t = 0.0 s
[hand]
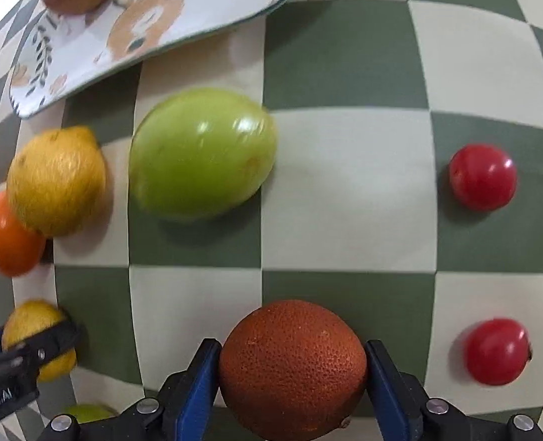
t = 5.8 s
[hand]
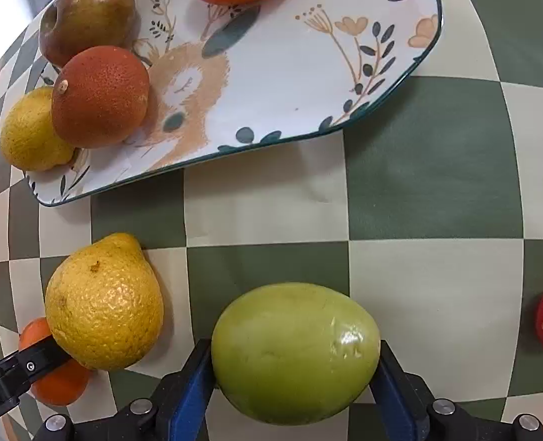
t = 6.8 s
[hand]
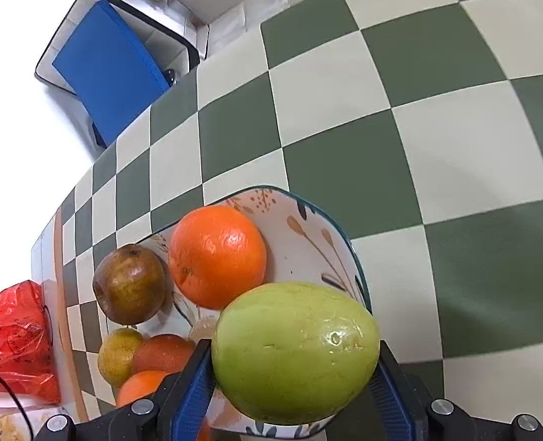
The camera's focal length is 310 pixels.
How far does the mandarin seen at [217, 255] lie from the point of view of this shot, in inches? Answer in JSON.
{"value_in": 6.2}
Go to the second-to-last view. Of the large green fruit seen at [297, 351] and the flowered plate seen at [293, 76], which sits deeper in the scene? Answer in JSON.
{"value": "flowered plate"}
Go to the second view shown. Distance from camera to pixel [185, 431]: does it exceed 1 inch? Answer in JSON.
{"value": true}
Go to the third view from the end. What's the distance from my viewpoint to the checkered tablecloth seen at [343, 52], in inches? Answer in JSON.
{"value_in": 5.2}
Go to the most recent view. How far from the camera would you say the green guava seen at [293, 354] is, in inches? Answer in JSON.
{"value_in": 3.1}
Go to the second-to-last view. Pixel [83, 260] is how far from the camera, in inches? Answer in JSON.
{"value_in": 4.4}
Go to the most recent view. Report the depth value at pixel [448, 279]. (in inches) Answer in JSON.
{"value_in": 5.4}
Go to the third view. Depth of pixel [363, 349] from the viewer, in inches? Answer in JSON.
{"value_in": 3.3}
